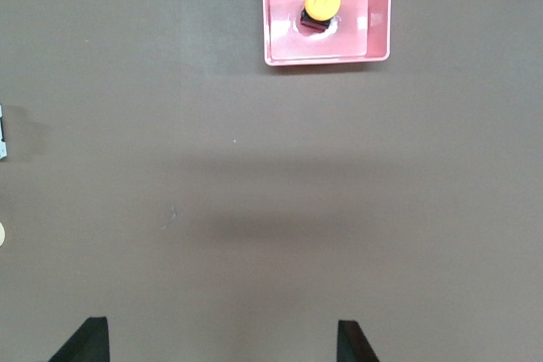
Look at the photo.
| in-plane offset from the tool axis to the yellow button | right: 9.1 centimeters, up: 23.1 centimeters |
| forward fingertip travel left to the yellow button | 28.9 centimeters |
